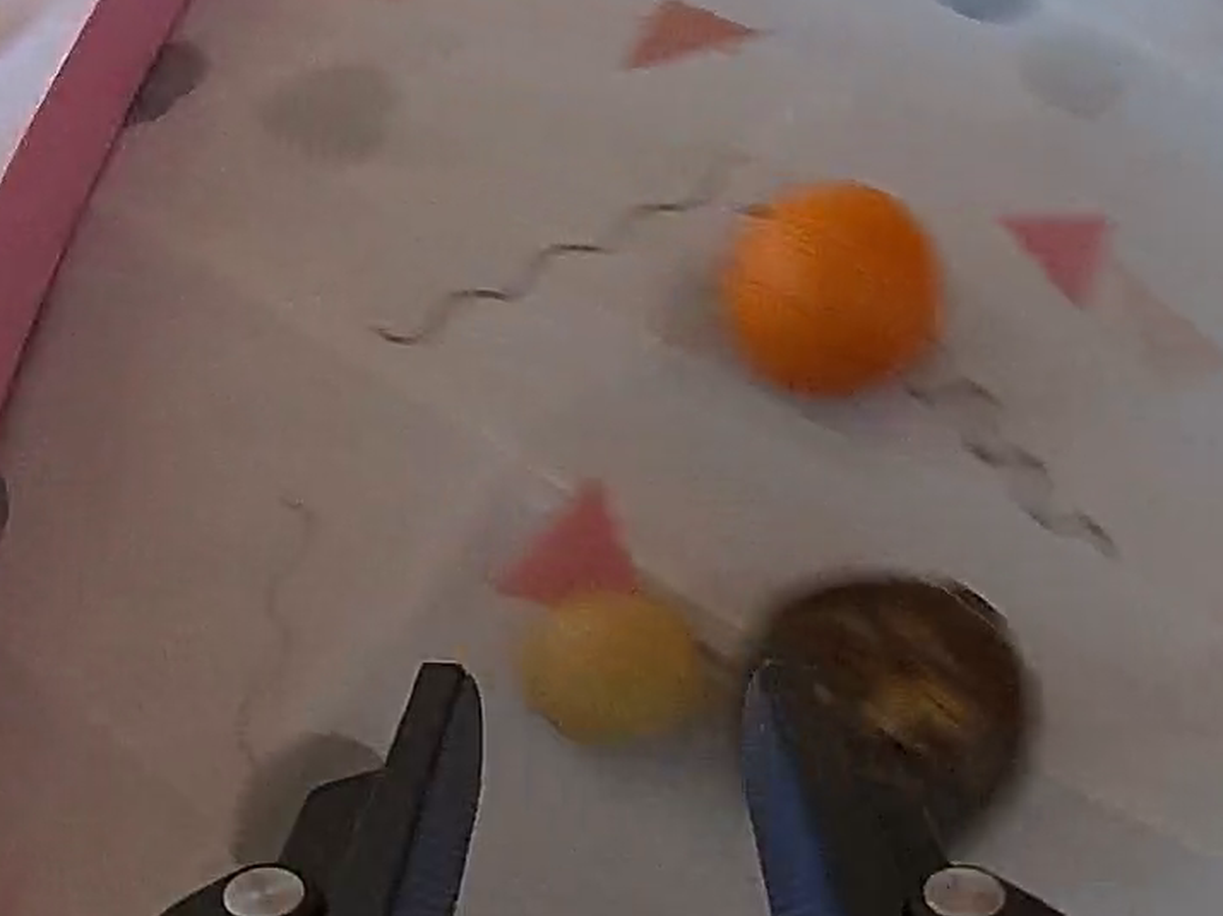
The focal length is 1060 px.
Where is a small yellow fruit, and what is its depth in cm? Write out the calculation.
Location: (608, 666)
Edges: (521, 667), (704, 667)
Size in pixels = 704 − 521 = 183 px
Physical size ≈ 2.8 cm
Distance from the camera = focal length × physical size / size in pixels = 1060 × 2.8 / 183 = 16.2 cm
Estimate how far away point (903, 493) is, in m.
0.19
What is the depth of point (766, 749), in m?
0.10
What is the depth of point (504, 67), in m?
0.24
